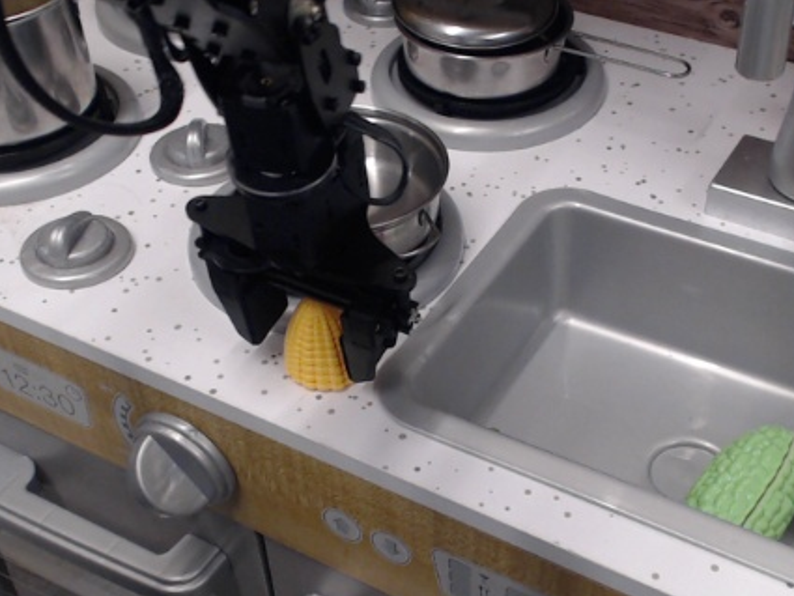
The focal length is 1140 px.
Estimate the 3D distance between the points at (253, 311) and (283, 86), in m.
0.129
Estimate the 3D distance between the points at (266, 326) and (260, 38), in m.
0.190
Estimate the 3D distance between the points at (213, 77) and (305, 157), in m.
0.041
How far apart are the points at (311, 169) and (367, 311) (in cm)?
6.5
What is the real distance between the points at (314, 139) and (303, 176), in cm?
1.4
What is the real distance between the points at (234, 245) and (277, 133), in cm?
8.6
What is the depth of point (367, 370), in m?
0.475
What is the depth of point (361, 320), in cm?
44.6
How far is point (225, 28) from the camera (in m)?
0.331
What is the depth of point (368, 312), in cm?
44.6
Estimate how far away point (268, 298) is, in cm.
49.8
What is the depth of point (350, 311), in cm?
44.8
